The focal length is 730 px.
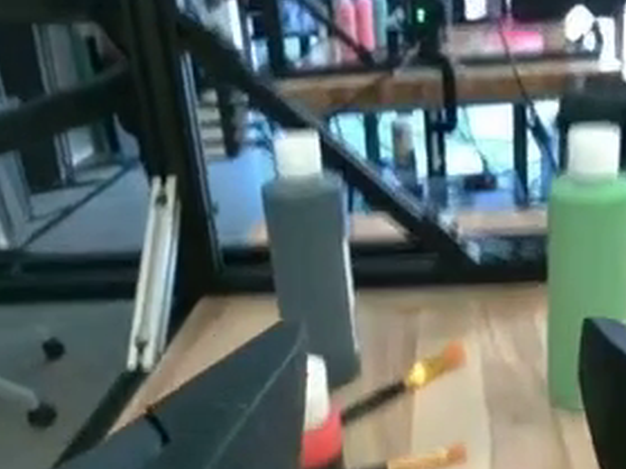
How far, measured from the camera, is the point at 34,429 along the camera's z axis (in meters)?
1.898

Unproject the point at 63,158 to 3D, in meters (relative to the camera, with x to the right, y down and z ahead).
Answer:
(-1.187, -0.369, 3.663)

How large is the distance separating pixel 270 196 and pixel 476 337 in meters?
0.184

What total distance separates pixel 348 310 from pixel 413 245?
17.3 centimetres

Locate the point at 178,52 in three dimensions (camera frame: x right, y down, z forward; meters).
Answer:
(-0.097, -0.134, 0.550)

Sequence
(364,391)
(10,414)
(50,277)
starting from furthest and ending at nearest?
(10,414)
(50,277)
(364,391)

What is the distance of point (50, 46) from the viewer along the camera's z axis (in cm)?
353.2

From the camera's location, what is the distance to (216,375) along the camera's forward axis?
85mm

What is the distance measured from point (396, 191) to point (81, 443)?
281 millimetres

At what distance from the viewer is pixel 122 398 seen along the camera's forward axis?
19.48 inches

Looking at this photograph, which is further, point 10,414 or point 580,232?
point 10,414

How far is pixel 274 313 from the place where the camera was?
58.5 centimetres

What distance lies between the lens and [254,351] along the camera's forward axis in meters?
0.094

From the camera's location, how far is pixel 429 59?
5.125 feet

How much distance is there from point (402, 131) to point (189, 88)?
2468mm

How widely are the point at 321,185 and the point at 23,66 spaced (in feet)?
11.351

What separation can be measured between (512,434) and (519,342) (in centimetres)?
10.1

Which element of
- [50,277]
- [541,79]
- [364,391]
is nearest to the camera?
[364,391]

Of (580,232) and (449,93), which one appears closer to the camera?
(580,232)

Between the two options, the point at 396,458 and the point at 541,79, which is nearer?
the point at 396,458

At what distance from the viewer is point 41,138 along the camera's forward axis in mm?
689

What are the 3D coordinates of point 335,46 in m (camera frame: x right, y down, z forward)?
(0.056, -0.435, 1.691)

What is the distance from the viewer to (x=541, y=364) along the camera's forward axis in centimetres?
46.6
